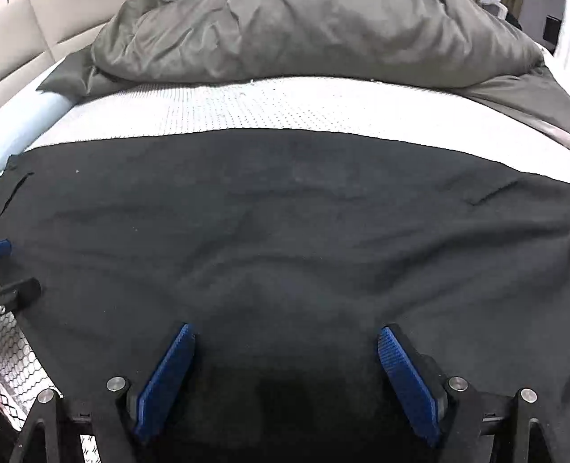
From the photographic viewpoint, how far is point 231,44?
411 mm

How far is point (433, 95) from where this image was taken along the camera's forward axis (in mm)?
392

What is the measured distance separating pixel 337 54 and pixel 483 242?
0.38 metres

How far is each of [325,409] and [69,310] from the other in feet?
0.59

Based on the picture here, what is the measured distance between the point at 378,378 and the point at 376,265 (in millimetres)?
69

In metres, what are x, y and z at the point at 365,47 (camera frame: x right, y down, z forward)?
(0.129, -0.304, 0.363)

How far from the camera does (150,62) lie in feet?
1.52

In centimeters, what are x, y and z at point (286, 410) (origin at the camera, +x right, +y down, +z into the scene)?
(0.1, 8.6, 11.2)

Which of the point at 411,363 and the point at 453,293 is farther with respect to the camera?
the point at 453,293

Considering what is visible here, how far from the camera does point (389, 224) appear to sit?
18.4cm

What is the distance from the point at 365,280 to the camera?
0.16 m

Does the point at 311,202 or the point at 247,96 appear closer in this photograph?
the point at 311,202

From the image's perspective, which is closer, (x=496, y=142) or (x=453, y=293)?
(x=453, y=293)

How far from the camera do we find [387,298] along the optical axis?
0.15 meters

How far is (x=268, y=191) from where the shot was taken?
208 mm

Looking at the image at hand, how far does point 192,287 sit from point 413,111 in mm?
386

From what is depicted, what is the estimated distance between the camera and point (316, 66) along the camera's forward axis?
1.360 ft
